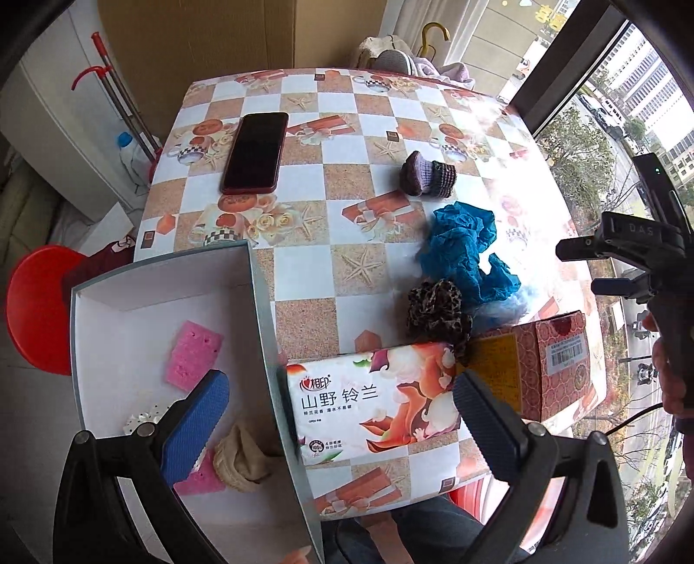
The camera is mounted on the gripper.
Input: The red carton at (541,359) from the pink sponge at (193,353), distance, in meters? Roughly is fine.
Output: 0.31 meters
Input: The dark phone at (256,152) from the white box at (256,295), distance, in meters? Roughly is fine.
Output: 0.25 meters
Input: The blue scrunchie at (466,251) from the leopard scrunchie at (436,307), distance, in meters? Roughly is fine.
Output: 0.06 meters
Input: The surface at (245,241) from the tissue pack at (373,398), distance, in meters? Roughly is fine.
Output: 0.17 meters
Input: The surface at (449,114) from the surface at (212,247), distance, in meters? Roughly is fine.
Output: 0.51 meters
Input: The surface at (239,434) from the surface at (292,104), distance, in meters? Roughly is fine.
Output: 0.49 meters
